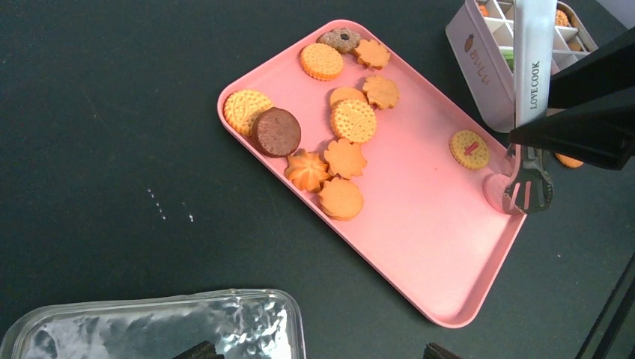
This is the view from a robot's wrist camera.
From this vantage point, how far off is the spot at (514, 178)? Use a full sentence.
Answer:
From the lens, the spot at (514, 178) is about 299 mm away.
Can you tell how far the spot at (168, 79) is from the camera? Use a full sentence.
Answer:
From the viewpoint of this photo, the spot at (168, 79) is 309 mm away.
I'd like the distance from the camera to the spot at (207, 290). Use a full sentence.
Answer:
In this image, the depth of the spot at (207, 290) is roughly 246 mm.
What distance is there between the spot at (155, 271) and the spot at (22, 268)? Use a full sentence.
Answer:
Taking depth into account, the spot at (155, 271) and the spot at (22, 268) are 84 mm apart.
